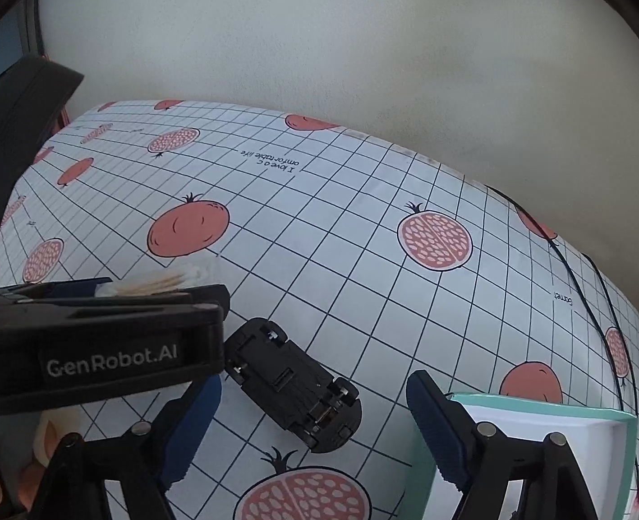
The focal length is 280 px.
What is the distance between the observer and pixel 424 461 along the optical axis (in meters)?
0.10

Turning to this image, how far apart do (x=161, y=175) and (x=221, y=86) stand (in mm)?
295

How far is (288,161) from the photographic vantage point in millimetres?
261

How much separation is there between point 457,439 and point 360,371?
0.08 m

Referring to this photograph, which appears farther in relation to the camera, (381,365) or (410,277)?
(410,277)

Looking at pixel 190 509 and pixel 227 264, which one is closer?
pixel 190 509

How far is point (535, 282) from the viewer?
192 millimetres

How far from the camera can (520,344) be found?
0.515 ft

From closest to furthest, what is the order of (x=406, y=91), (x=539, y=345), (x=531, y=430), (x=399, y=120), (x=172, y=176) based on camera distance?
(x=531, y=430) → (x=539, y=345) → (x=172, y=176) → (x=406, y=91) → (x=399, y=120)

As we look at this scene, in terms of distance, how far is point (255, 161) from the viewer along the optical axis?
0.853 feet

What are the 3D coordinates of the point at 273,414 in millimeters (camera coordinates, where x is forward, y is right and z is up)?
(108, -21, -68)

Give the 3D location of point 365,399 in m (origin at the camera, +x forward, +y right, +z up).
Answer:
(0.134, 0.025, -0.074)

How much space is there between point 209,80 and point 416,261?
50.3 centimetres

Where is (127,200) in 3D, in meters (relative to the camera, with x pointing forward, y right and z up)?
(0.226, -0.190, 0.066)

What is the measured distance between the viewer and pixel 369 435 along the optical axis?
122mm

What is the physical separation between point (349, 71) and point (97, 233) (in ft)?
1.19

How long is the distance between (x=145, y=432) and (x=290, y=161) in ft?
0.82

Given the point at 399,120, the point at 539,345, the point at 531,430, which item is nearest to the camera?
the point at 531,430

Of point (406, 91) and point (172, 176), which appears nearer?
point (172, 176)

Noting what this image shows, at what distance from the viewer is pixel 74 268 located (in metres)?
0.17

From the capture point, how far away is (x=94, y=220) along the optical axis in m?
0.21

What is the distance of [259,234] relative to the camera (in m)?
0.20

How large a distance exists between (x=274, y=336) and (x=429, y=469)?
98 mm
